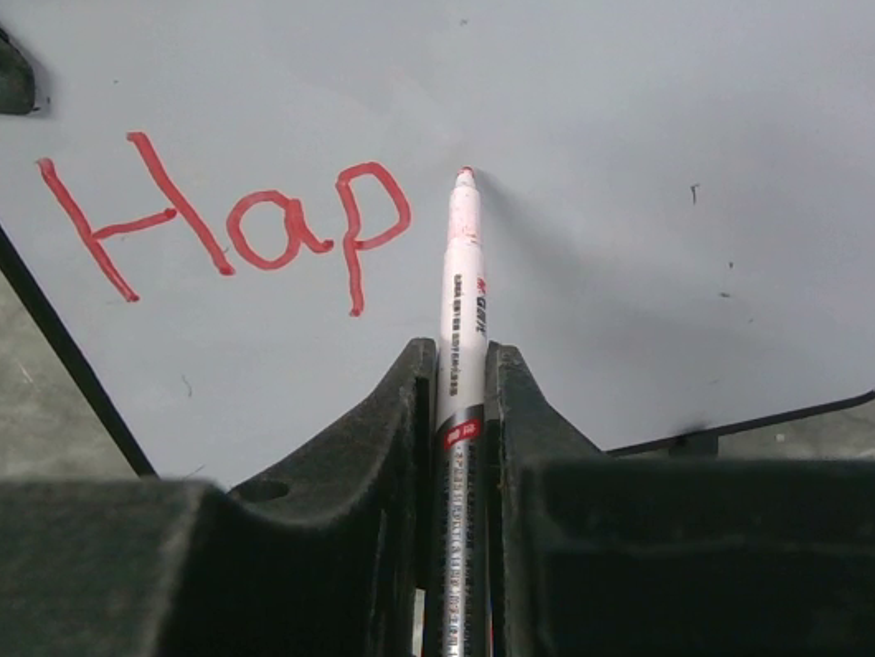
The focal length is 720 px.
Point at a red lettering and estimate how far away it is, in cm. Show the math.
Position in the image: (354, 245)
Edges: (343, 241), (399, 235)
Apparent size = sqrt((399 - 343)^2 + (241 - 235)^2) = 56 px
Actual size: about 1.6 cm
Distance from the camera = focal length * actual size / apparent size = 720 * 1.6 / 56 = 20.6 cm
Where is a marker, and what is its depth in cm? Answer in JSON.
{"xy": [456, 641], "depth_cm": 9.6}
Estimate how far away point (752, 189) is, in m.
0.221
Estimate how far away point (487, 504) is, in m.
0.113
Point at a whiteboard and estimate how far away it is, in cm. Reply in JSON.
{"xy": [718, 83], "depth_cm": 19.6}
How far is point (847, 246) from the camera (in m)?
0.245
